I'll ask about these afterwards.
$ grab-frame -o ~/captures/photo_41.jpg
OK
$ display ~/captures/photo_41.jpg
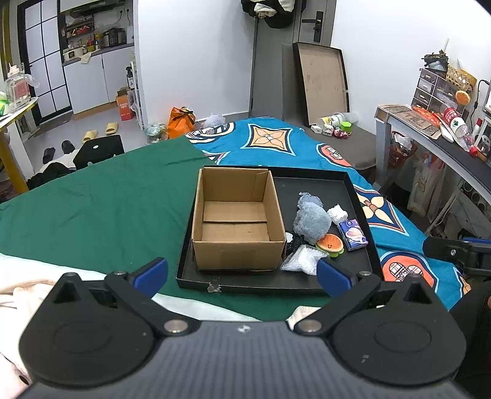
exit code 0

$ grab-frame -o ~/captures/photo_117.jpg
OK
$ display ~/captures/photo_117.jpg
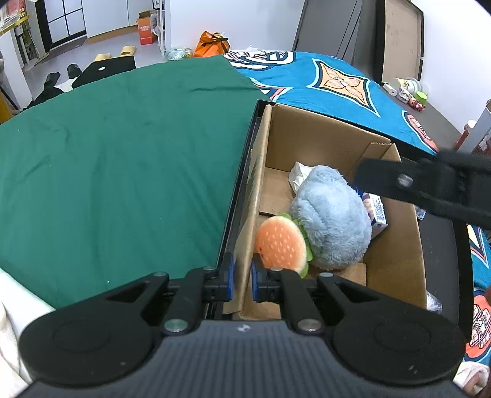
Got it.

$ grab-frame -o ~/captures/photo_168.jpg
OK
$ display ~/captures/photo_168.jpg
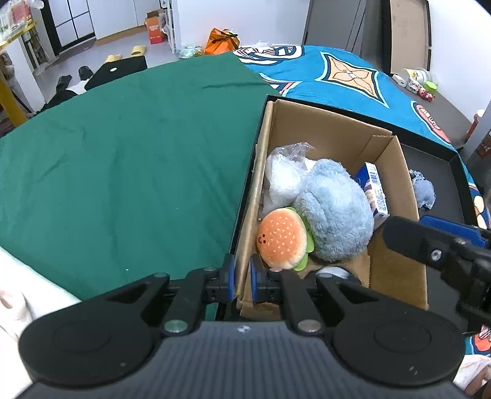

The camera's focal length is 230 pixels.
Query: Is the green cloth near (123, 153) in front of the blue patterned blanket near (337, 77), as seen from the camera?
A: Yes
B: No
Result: A
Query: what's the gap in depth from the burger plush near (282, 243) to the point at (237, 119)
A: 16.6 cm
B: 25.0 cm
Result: A
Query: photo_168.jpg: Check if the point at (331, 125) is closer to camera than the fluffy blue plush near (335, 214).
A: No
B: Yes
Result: A
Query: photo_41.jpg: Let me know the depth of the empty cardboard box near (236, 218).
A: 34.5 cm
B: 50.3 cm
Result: B
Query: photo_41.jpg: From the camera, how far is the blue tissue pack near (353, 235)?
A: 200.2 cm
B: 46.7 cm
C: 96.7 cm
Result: B
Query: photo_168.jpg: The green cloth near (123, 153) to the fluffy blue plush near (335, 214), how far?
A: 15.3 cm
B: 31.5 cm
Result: B
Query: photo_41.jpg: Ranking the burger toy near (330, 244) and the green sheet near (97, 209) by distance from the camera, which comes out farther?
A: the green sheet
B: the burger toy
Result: A
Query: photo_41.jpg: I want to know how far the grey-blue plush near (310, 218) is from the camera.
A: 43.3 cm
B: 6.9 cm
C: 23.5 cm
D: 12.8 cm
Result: A
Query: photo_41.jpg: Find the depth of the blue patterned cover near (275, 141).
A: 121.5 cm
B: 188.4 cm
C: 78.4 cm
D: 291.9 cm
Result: C
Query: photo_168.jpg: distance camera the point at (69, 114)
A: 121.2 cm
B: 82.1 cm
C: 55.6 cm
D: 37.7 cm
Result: D
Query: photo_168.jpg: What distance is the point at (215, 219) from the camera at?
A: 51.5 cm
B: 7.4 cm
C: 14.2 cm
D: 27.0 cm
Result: D
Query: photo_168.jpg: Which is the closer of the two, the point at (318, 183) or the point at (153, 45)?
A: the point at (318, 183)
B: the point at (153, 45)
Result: A
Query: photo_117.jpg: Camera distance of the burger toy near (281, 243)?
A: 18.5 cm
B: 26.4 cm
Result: A
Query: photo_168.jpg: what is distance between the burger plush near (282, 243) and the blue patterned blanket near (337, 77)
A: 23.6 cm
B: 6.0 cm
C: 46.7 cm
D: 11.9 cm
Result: C
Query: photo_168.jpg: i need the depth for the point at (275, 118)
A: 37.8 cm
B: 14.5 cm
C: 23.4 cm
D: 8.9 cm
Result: C
